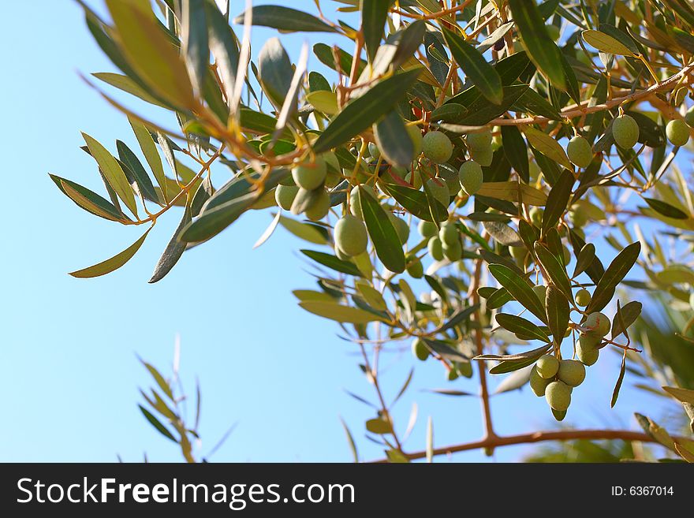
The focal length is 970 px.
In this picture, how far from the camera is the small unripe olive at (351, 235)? Maybe 0.463 meters.
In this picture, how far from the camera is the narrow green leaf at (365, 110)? Maybe 0.398 meters.
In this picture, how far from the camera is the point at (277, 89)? Maybe 0.408 meters.
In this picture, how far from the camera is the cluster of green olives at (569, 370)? Maybe 0.532 meters.
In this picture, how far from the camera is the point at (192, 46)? Maybe 0.363 meters.
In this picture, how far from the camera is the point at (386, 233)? Maybe 0.492 meters.
